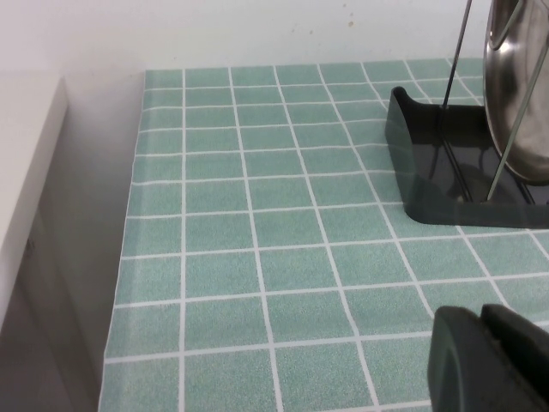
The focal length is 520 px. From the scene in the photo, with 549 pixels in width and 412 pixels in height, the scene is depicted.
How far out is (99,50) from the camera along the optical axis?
52.3 cm

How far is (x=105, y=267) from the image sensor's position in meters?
0.706

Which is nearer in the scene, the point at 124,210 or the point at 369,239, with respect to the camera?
the point at 369,239

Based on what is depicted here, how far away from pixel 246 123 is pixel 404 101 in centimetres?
14.6

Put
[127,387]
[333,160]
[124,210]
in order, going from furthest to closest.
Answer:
[124,210]
[333,160]
[127,387]

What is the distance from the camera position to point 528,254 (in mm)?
358

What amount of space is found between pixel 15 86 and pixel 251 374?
39.9 centimetres

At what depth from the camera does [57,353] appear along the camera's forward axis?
2.399ft

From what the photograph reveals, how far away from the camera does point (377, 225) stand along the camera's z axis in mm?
377

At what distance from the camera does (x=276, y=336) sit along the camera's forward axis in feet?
0.985

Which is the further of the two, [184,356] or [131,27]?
[131,27]

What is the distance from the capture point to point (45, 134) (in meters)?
0.471

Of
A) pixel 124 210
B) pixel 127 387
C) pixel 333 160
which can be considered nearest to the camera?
pixel 127 387

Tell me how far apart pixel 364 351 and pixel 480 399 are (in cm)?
22.8

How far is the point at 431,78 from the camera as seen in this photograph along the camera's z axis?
55.5 centimetres

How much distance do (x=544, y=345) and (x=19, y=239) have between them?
0.374m

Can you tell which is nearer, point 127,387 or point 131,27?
point 127,387

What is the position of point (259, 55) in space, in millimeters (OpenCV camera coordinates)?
(-12, -167, 552)

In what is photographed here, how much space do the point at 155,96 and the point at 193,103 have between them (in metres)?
0.039

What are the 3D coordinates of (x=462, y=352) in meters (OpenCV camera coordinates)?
(0.033, 0.024, 0.089)

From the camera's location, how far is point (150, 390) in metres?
0.272

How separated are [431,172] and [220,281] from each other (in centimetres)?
21.6

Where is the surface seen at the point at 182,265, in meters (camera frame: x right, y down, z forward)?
(-0.058, 0.035, 0.339)
